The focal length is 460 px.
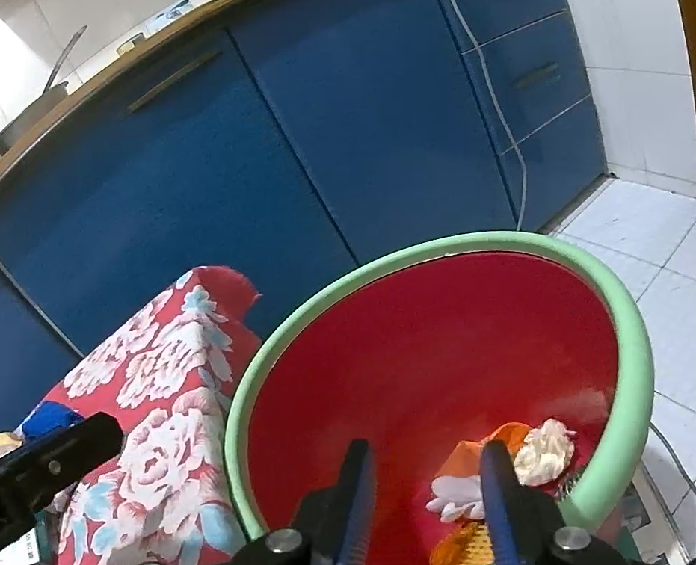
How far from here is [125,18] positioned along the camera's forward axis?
0.901m

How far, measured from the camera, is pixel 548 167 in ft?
3.274

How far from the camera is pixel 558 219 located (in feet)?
3.560

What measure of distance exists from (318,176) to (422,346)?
46.0 cm

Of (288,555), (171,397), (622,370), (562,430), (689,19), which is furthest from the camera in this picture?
(689,19)

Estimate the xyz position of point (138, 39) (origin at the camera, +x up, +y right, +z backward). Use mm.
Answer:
(571, -508, -887)

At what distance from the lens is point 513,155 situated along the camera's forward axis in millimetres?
934

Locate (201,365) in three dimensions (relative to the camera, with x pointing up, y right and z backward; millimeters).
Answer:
(-59, -110, -327)

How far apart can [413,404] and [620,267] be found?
751mm

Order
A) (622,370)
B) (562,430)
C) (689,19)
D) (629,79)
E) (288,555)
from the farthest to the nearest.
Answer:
(629,79)
(689,19)
(562,430)
(622,370)
(288,555)

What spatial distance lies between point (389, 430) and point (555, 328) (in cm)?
17.6

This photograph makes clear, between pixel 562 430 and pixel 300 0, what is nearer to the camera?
pixel 562 430

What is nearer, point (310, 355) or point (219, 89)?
point (310, 355)

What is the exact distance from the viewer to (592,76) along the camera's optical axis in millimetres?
969

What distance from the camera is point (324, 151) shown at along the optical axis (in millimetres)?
738

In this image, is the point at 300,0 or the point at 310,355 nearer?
the point at 310,355

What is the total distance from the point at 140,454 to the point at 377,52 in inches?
27.36

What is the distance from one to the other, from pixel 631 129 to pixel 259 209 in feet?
3.087

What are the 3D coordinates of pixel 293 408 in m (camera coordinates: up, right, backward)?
(-0.090, -0.041, -0.324)

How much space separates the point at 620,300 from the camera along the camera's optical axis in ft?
0.613

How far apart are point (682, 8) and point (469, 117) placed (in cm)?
51.6

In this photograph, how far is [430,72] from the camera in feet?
2.552

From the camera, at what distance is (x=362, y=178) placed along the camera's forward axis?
0.785 m
